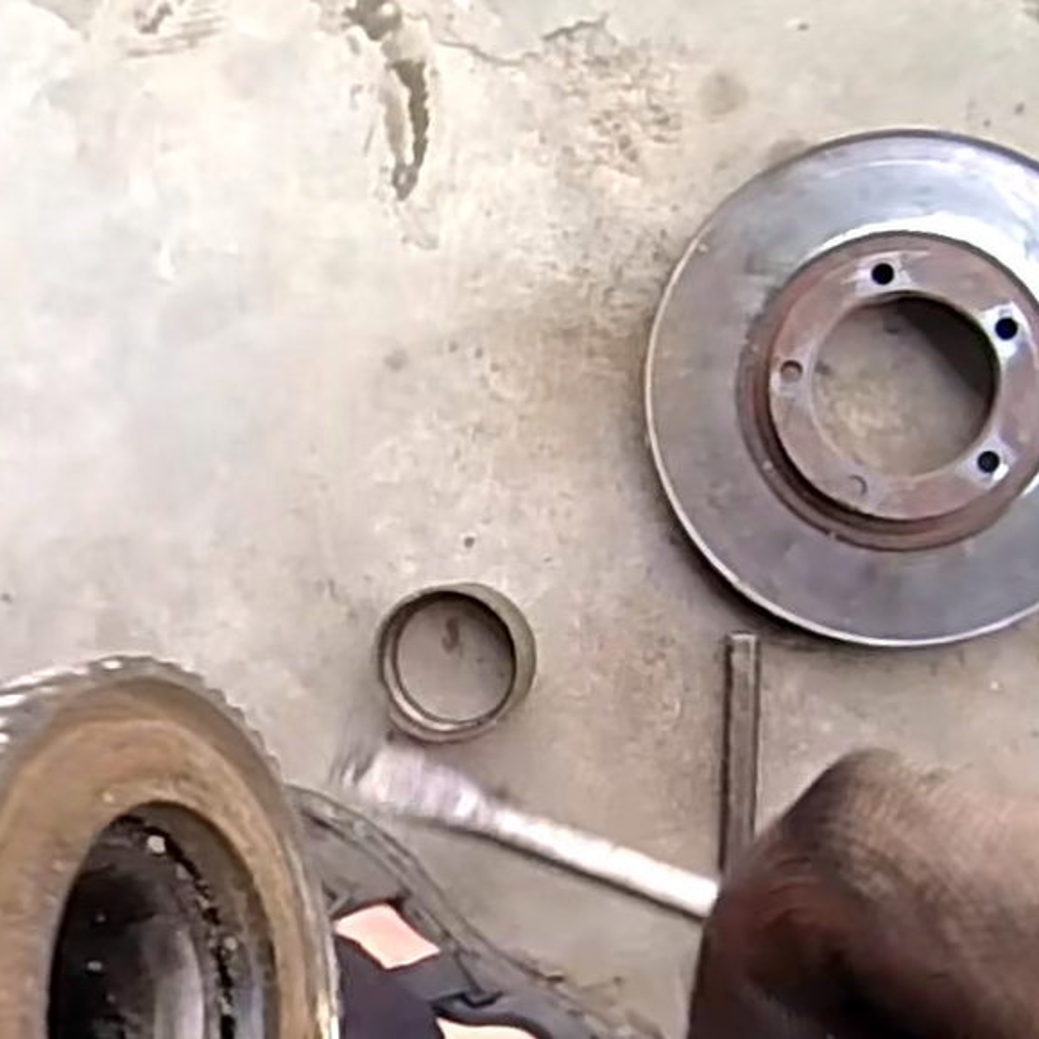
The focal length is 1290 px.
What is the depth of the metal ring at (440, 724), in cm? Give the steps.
Opposite edges: (373, 662), (537, 662)
Actual size ~ 8.3 cm
Apparent size = 537 - 373 = 164 px
Distance from the camera = focal length * actual size / apparent size = 1290 * 8.3 / 164 = 65.3 cm
